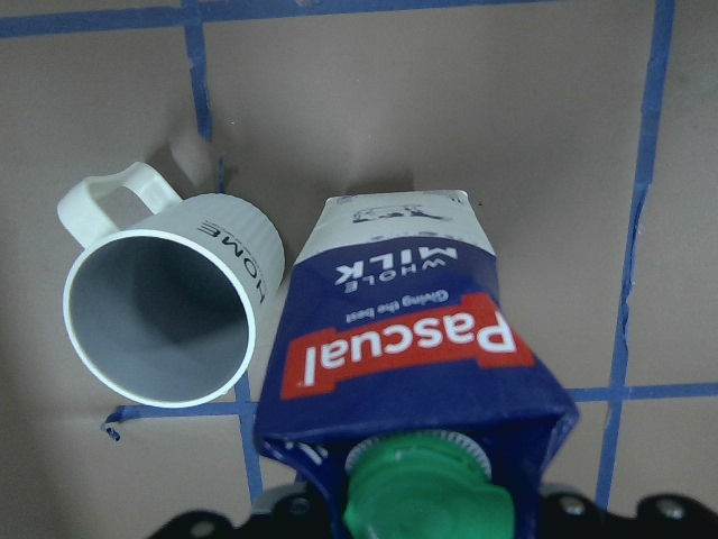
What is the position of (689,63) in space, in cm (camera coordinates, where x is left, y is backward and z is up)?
(-17.4, -27.5, 10.9)

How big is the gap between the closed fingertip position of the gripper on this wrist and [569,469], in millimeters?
250

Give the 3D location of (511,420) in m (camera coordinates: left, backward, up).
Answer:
(-0.032, -0.112, -0.032)

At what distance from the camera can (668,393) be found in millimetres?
338

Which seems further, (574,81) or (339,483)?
(574,81)

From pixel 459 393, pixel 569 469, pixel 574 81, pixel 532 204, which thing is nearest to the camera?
pixel 459 393

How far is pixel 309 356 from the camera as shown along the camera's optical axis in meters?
0.133

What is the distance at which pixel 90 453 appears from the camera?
14.18 inches

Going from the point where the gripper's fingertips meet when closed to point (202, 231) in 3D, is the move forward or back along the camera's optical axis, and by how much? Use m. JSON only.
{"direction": "forward", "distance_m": 0.066}

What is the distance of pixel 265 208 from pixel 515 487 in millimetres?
223

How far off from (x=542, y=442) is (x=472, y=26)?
22.7 cm

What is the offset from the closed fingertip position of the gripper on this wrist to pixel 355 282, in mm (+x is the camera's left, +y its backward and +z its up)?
(14, -3, 54)

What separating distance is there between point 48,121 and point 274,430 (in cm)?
26.2

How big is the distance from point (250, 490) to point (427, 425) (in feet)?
0.976

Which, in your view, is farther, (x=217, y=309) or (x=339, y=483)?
(x=217, y=309)

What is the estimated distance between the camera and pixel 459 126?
11.30 inches

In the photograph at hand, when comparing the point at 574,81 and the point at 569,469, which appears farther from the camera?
the point at 569,469

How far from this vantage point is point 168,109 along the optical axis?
28.6cm

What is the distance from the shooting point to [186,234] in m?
0.217

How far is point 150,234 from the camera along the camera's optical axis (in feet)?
0.696

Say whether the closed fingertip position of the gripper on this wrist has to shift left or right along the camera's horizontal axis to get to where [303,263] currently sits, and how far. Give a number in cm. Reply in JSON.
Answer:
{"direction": "left", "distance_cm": 3.2}

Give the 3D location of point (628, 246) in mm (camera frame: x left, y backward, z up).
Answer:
(-158, -307, 14)

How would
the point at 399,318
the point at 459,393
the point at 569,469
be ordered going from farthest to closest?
the point at 569,469 > the point at 399,318 > the point at 459,393

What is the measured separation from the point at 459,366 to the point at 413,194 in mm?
141

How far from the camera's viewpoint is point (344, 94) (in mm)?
283

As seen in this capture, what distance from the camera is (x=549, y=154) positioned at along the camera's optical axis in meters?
0.291

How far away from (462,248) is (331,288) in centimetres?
4.8
